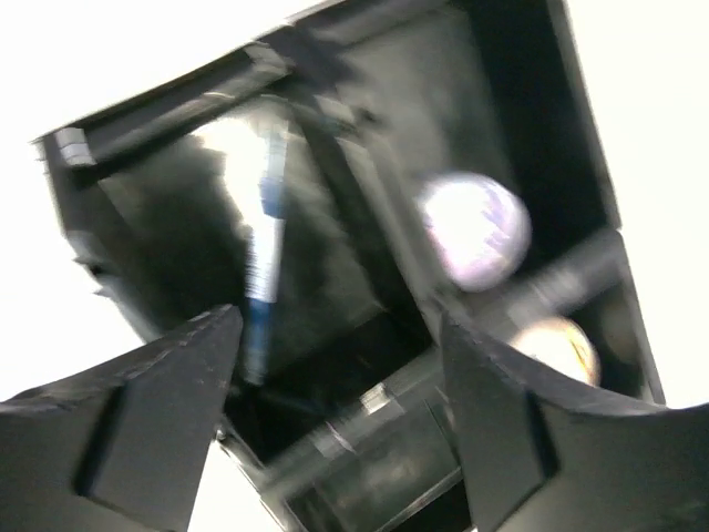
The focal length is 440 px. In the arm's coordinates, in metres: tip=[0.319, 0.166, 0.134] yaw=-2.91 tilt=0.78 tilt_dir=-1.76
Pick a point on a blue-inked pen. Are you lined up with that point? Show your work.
Blue-inked pen: at (267, 227)
Going straight down, the gripper lands at: (272, 265)
Offset right in the picture ≈ -0.002 m
Offset up in the picture ≈ 0.021 m
Picture right, in the arm's axes = (cos(yaw), sin(yaw)) = (cos(-2.91), sin(-2.91)) = (-0.973, -0.230)
Picture up, in the arm's axes = (-sin(yaw), cos(yaw)) = (0.230, -0.973)
Move = offset right × picture right + offset up × picture up = -0.002 × (-0.973, -0.230) + 0.021 × (0.230, -0.973) = (0.007, -0.020) m
Target = tip + move = (0.319, 0.166) + (0.007, -0.020) = (0.326, 0.146) m
Length of the move = √(0.007² + (-0.020)²) = 0.021 m
Lined up (within 0.02 m)? 0.021 ≥ 0.02, so no
